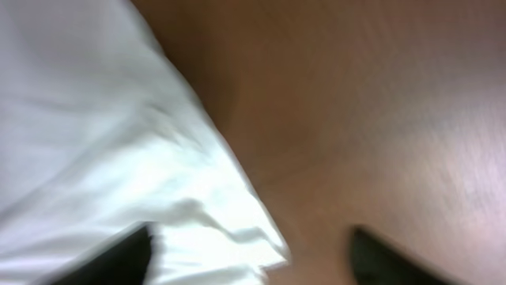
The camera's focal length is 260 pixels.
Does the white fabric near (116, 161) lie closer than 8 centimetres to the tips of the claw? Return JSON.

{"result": false}

